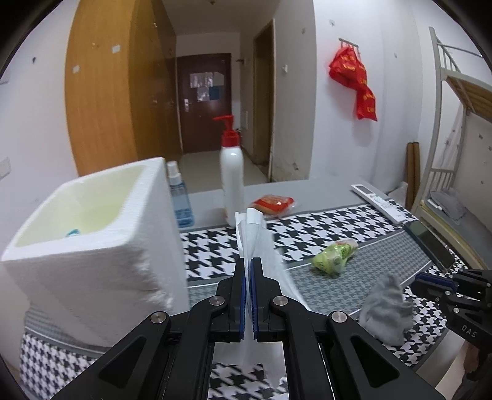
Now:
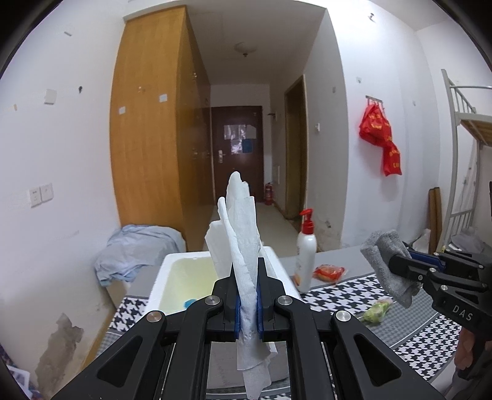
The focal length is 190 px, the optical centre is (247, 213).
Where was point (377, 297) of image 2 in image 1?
[336, 238]
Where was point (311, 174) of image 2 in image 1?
[277, 116]
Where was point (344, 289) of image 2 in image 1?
[291, 225]
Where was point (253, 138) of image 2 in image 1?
[221, 85]
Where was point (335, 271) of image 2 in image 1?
[280, 202]
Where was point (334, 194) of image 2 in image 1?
[301, 135]
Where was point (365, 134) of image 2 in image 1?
[336, 74]
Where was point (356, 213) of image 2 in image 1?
[324, 155]
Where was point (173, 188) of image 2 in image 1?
[127, 137]
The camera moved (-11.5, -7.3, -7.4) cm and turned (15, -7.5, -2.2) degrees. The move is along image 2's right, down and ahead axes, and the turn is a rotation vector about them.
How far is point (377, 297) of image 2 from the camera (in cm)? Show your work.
Match in image 1: (336, 238)
Lens distortion: too large to triangulate
Estimated depth ≈ 35.3 cm
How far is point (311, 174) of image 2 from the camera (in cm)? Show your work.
Match in image 1: (277, 116)
Lens distortion: too large to triangulate
Estimated depth ≈ 198.4 cm
